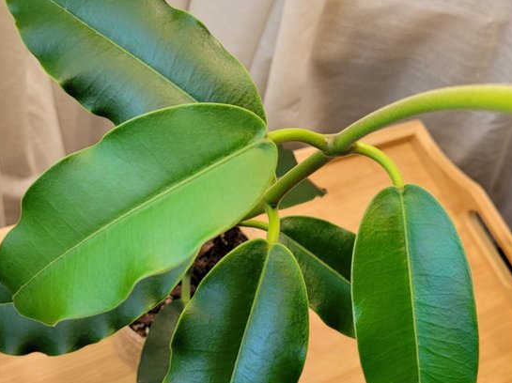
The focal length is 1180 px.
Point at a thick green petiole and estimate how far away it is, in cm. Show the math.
Pixel: (380, 161)
Edges: (357, 143), (404, 181)
Apparent size = √((404 − 357)² + (181 − 143)²) = 60 px
Actual size ≈ 3.1 cm
Distance from the camera = focal length × actual size / apparent size = 1180 × 3.1 / 60 = 61.0 cm
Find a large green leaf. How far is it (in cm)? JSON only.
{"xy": [414, 323], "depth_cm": 59.4}
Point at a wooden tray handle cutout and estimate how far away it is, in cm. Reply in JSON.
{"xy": [495, 247], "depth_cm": 103.1}
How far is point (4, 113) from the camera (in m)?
0.966
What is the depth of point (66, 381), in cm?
80.6
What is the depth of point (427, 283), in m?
0.595
